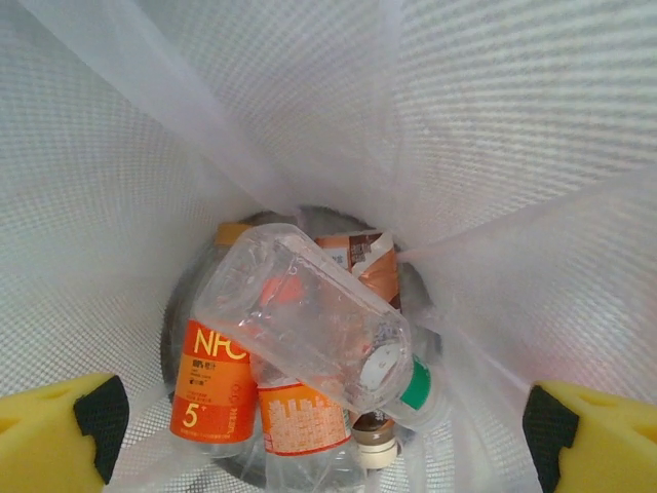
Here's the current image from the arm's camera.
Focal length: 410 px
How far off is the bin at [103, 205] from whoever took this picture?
7.4 in.
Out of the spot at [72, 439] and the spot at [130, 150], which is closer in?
The spot at [72, 439].
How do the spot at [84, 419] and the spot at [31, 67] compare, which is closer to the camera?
The spot at [84, 419].
